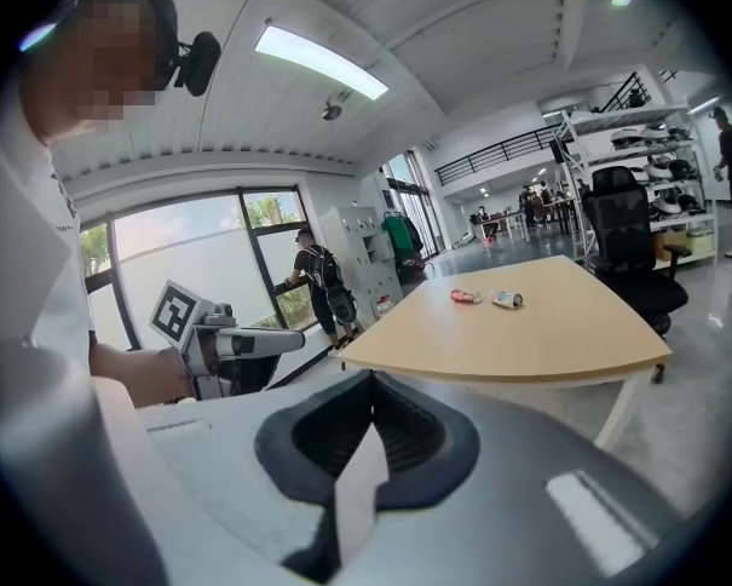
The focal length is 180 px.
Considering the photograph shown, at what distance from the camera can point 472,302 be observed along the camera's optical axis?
752 mm

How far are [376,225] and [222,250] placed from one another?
220.3 centimetres

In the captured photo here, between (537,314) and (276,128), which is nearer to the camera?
(537,314)

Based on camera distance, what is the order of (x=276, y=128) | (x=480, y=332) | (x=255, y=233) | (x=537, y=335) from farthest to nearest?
(x=255, y=233)
(x=276, y=128)
(x=480, y=332)
(x=537, y=335)

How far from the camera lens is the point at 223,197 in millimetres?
1851

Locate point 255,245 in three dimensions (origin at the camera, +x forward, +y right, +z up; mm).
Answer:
(2124, -1424, 600)

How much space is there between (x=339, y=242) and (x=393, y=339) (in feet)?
6.43

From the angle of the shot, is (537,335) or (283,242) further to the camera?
(283,242)

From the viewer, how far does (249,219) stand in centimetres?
207.7

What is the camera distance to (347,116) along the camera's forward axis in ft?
5.52

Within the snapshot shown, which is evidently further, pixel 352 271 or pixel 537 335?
pixel 352 271

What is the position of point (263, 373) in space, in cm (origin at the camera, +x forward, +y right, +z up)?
(22.7, -14.2, -11.2)

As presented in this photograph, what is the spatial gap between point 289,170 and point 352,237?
4.465ft

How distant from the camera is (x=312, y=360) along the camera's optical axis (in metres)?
2.35

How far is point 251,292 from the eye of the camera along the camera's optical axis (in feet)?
6.91

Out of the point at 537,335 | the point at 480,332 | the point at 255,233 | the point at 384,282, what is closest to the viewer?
the point at 537,335

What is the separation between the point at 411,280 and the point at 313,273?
2.26m

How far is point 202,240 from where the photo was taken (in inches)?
67.71

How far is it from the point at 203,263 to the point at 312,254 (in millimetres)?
1330

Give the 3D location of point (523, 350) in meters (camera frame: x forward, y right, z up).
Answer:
(0.375, 0.401, -0.154)

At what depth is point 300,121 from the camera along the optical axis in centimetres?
154.2

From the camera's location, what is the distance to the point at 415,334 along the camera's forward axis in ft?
2.31

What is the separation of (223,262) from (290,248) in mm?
933
